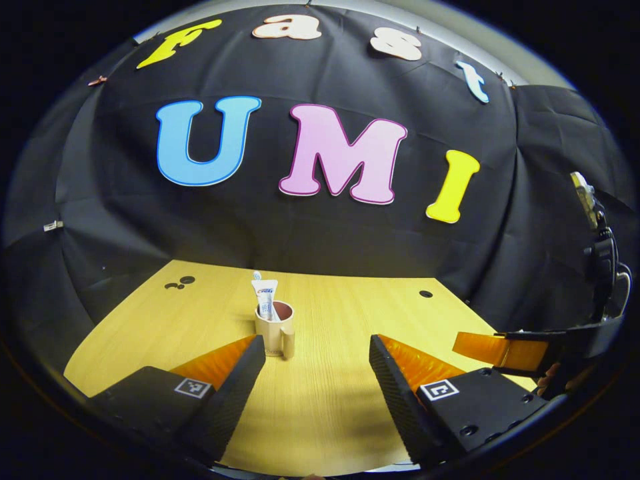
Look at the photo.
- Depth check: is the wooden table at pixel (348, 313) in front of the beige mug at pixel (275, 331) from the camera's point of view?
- No
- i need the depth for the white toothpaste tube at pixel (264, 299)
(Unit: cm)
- Roughly 36.6 cm
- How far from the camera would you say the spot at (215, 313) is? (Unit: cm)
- Roughly 45.5 cm
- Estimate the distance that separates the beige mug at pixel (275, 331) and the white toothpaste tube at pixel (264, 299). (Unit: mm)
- Roughly 71 mm
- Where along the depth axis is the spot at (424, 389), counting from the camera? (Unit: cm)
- Roughly 6.4 cm
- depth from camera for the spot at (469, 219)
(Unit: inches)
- Roughly 27.2 in
